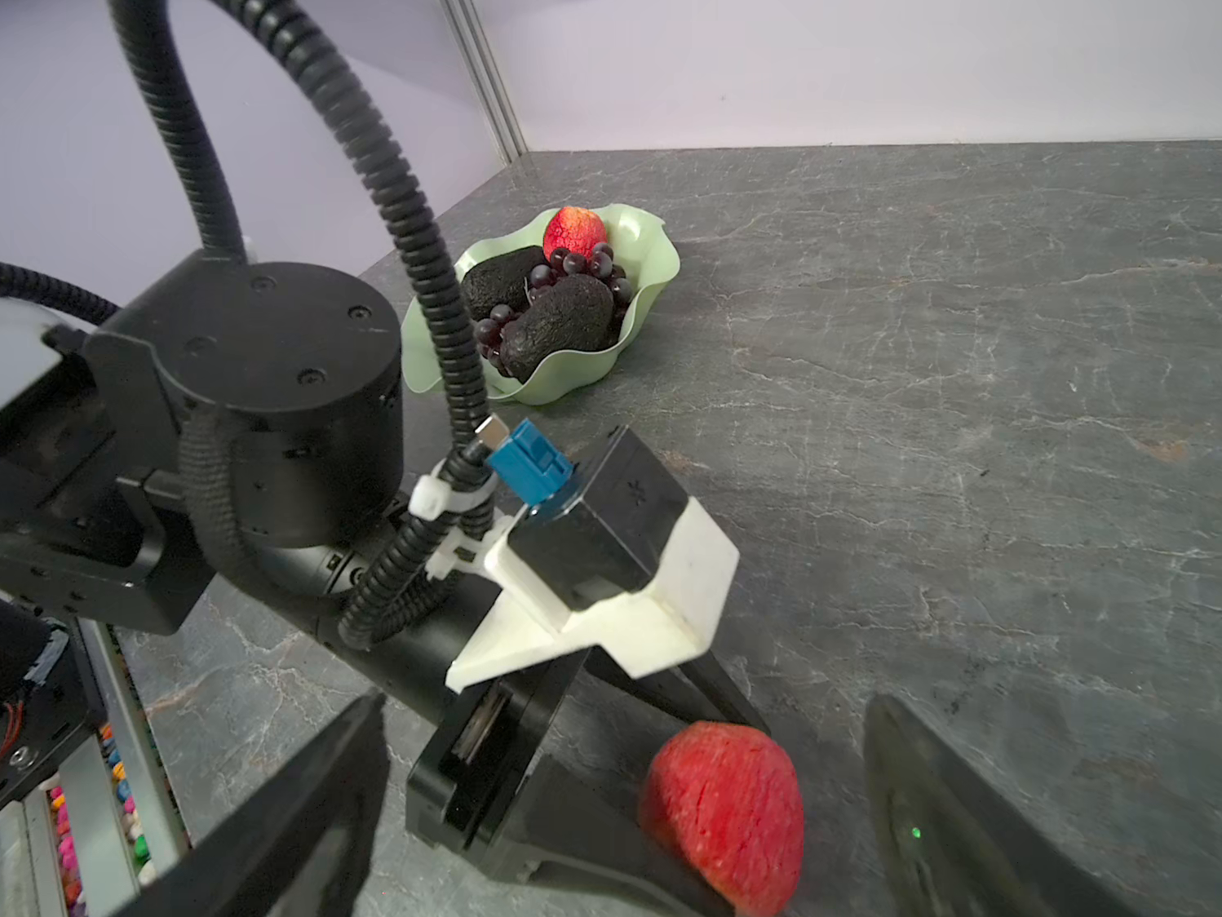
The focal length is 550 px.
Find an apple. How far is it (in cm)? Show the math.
Position in the image: (725, 798)
Edges: (688, 867), (787, 755)
Apparent size = sqrt((787 - 688)^2 + (867 - 755)^2) = 149 px
Physical size ≈ 4.6 cm
Distance from the camera = focal length * physical size / apparent size = 550 * 4.6 / 149 = 17.0 cm
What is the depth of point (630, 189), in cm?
65.4
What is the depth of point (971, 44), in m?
0.479
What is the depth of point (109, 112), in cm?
57.5
